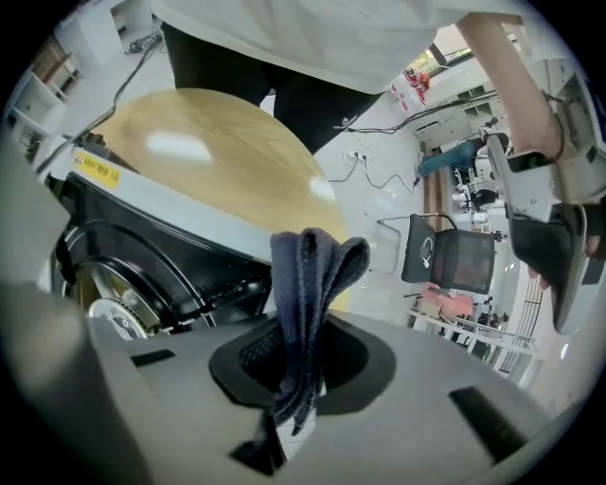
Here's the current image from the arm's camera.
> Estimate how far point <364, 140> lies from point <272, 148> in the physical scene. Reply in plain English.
They're about 1.49 metres apart.
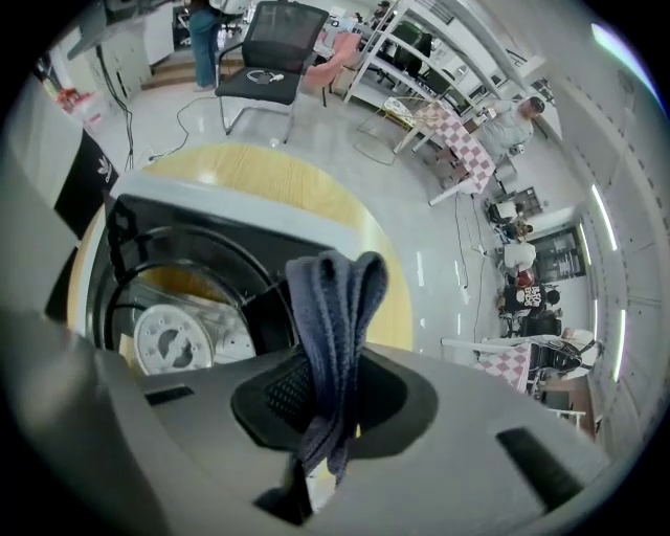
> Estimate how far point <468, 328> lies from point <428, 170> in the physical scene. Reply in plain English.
They're about 2.12 metres apart.
